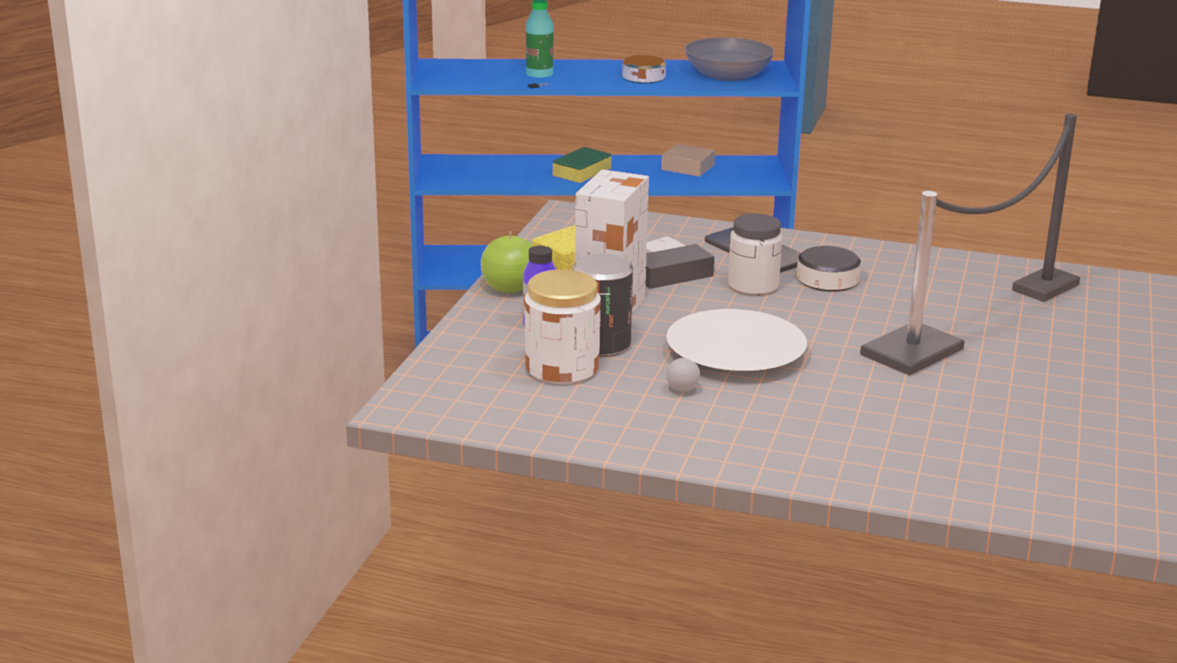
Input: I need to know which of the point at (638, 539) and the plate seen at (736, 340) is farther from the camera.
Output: the point at (638, 539)
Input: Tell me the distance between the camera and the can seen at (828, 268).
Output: around 7.2 ft
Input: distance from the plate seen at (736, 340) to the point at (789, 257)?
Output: around 0.9 ft
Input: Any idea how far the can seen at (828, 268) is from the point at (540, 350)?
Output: around 1.5 ft
